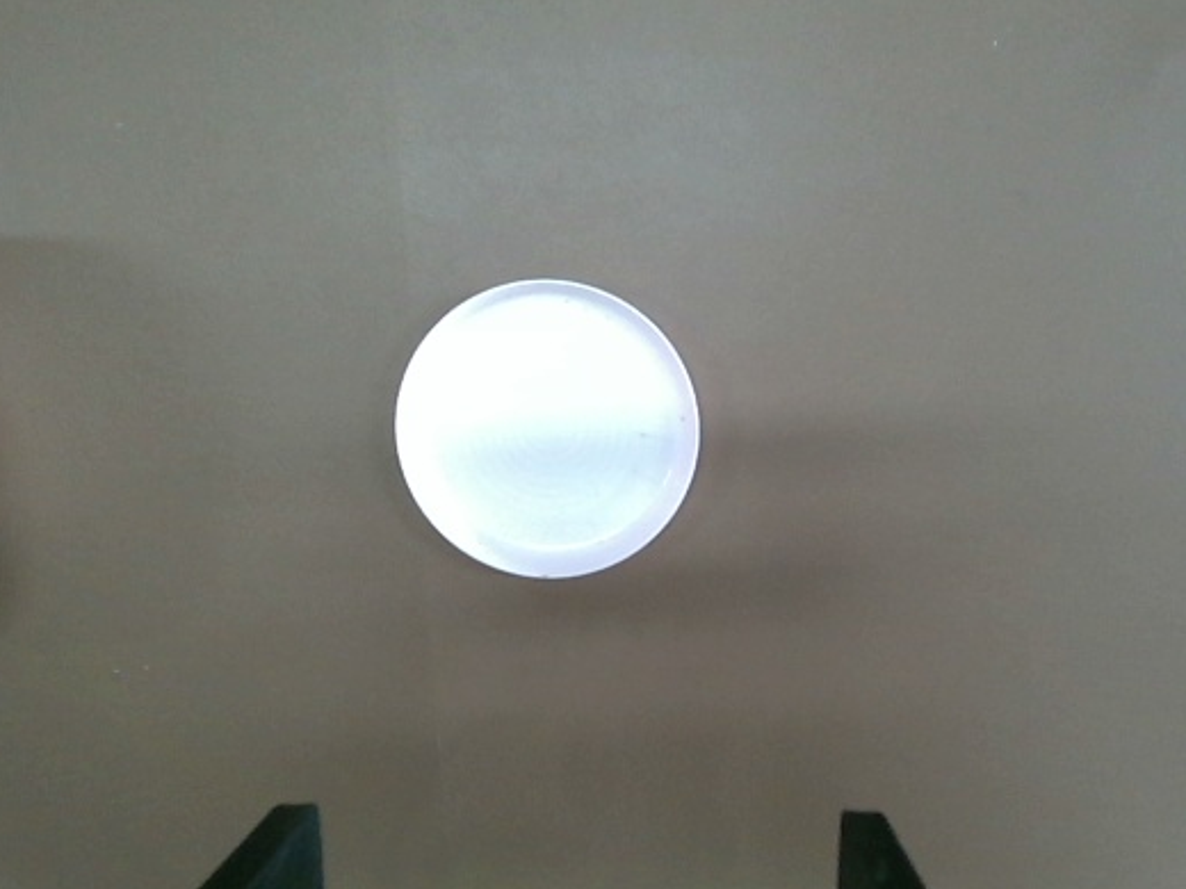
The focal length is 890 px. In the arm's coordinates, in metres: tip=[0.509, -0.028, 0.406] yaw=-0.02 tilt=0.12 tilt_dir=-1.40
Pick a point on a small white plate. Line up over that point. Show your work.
Small white plate: at (546, 427)
Where the gripper would land: (607, 454)
Gap right in the image ≈ -0.037 m
Gap up in the image ≈ 0.017 m
Image right, in the arm's axes = (cos(yaw), sin(yaw)) = (cos(-0.02), sin(-0.02)) = (1.000, -0.020)
Image up, in the arm's axes = (-sin(yaw), cos(yaw)) = (0.020, 1.000)
Move = gap right * image right + gap up * image up = -0.037 * (1.000, -0.020) + 0.017 * (0.020, 1.000) = (-0.037, 0.018) m
Goal = tip + move = (0.509, -0.028) + (-0.037, 0.018) = (0.472, -0.010) m
Length of the move = sqrt((-0.037)^2 + 0.018^2) = 0.041 m
Lined up to begin with (within 0.02 m)? 0.041 >= 0.02, so no
